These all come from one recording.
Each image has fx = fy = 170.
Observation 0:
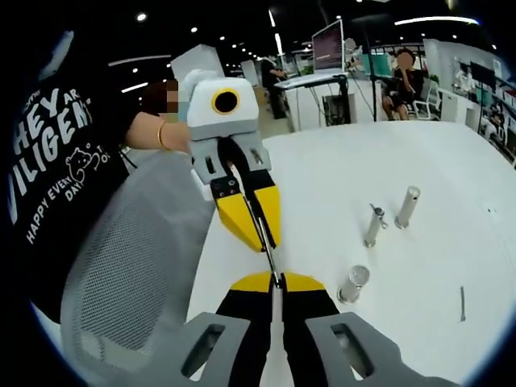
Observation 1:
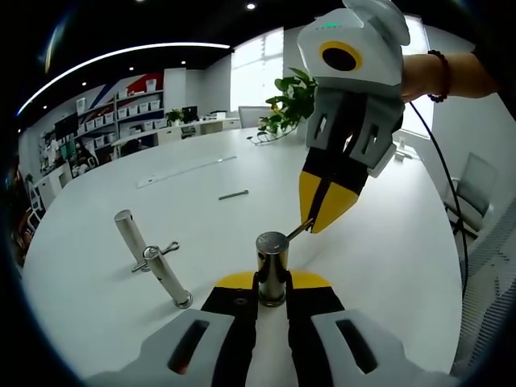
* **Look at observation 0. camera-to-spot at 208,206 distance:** 372 mm
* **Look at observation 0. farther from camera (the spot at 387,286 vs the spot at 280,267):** the spot at 280,267
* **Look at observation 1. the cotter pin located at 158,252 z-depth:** 87 mm
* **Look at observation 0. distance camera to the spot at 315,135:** 493 mm
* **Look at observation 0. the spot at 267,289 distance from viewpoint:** 86 mm
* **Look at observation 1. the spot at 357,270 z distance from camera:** 148 mm
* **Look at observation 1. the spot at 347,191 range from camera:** 116 mm
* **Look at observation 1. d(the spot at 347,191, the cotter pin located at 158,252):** 135 mm
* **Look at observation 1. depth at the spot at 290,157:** 494 mm
